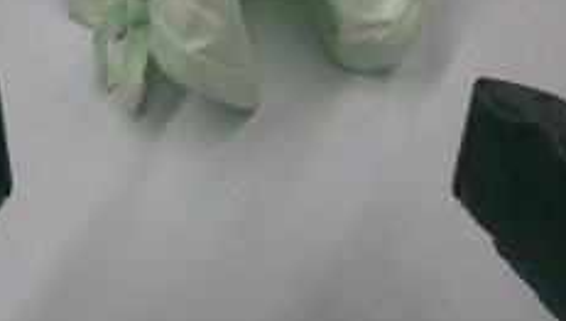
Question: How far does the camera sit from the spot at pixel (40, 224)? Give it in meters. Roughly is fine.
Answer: about 0.17 m

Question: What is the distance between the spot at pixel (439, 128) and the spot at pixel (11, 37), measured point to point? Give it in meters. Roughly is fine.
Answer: about 0.20 m

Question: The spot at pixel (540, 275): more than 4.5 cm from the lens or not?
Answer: yes

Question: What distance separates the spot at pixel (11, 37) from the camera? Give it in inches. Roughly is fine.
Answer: about 9 in

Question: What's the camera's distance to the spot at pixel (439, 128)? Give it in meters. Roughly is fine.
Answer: about 0.18 m

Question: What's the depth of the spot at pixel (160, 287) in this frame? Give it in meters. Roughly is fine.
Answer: about 0.15 m

